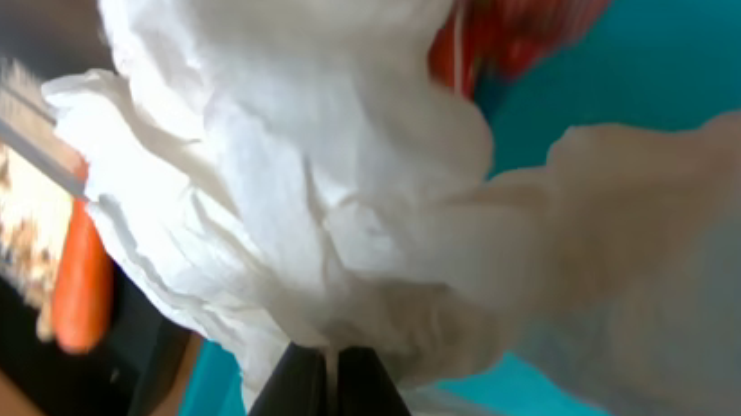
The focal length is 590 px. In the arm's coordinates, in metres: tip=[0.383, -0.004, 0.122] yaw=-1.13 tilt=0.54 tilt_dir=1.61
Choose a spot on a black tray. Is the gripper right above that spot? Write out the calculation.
Black tray: at (100, 391)
Where the gripper would land: (507, 169)
Offset right in the image ~ -0.214 m
Offset up in the image ~ -0.162 m
Image right, in the arm's axes = (cos(yaw), sin(yaw)) = (cos(-1.13), sin(-1.13)) = (0.427, -0.904)
Image up, in the arm's axes = (-sin(yaw), cos(yaw)) = (0.904, 0.427)
Move = offset right * image right + offset up * image up = -0.214 * (0.427, -0.904) + (-0.162) * (0.904, 0.427) = (-0.238, 0.124) m
Goal = tip + move = (0.383, -0.004) + (-0.238, 0.124) = (0.145, 0.120) m
Length of the move = sqrt((-0.238)**2 + 0.124**2) = 0.268 m
Lined up (within 0.02 m)? 0.268 >= 0.02, so no
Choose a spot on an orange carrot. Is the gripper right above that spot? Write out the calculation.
Orange carrot: at (83, 289)
Where the gripper would land: (507, 169)
Offset right in the image ~ -0.205 m
Offset up in the image ~ -0.090 m
Image right, in the arm's axes = (cos(yaw), sin(yaw)) = (cos(-1.13), sin(-1.13)) = (0.427, -0.904)
Image up, in the arm's axes = (-sin(yaw), cos(yaw)) = (0.904, 0.427)
Move = offset right * image right + offset up * image up = -0.205 * (0.427, -0.904) + (-0.090) * (0.904, 0.427) = (-0.169, 0.147) m
Goal = tip + move = (0.383, -0.004) + (-0.169, 0.147) = (0.214, 0.143) m
Length of the move = sqrt((-0.169)**2 + 0.147**2) = 0.224 m
Lined up (within 0.02 m)? 0.224 >= 0.02, so no
